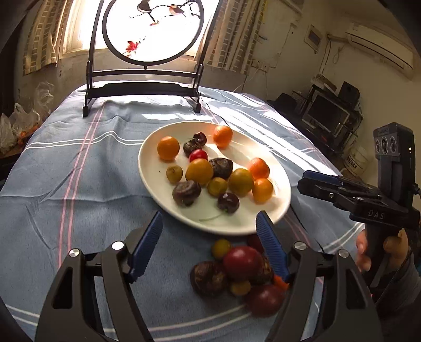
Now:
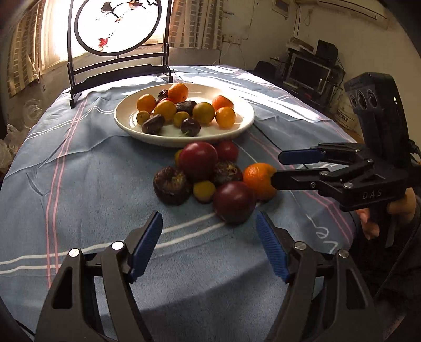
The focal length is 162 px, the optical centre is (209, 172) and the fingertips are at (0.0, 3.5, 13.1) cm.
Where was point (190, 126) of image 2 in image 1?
[228, 204]
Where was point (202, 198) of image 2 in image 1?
[237, 294]
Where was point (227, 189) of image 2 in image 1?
[264, 294]
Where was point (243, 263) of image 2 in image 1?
out of view
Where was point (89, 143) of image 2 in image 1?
[104, 191]
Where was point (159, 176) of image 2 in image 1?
[200, 276]
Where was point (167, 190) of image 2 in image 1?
[208, 291]
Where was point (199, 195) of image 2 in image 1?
[236, 293]
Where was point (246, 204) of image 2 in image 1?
[277, 307]
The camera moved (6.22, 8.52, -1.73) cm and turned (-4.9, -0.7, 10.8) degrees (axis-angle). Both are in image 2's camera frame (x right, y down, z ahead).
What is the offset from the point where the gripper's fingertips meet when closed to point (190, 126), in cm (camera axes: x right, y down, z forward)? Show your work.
In image 1: (228, 204)
Lens distortion: small
Without the rotation = (228, 204) rotated by (4.9, 0.7, -10.8) degrees = (234, 186)
Shift in y = 186 - 126 = 60 px
Pixels from centre = 186 - 172 = 14 px
Depth = (focal length * move down - pixels from centre * move ahead) / shift = (162 * 8.52 - 14 * (-1.73)) / 60 = (1380.24 - (-24.22)) / 60 = 1404.46 / 60 = 23.4 cm
Right of the camera: about -2.7 cm
Down from the camera: about -6.9 cm
Offset = (right, down, depth) - fingertips = (-2.7, -6.9, 23.4) - (0.0, 3.5, 13.1) = (-2.7, -10.4, 10.3) cm
Between the fingers? no
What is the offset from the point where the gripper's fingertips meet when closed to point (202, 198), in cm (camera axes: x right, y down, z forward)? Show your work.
In image 1: (237, 294)
Lens distortion: too large to triangulate
Depth by eye: about 16.2 cm
Right of the camera = (x - centre x) * depth / focal length = (202 - 209) * 16.2 / 162 = -0.7 cm
Down from the camera = (y - centre y) * depth / focal length = (198 - 172) * 16.2 / 162 = 2.6 cm
Offset = (right, down, depth) - fingertips = (-0.7, 2.6, 16.2) - (0.0, 3.5, 13.1) = (-0.7, -0.9, 3.1) cm
Between the fingers? no
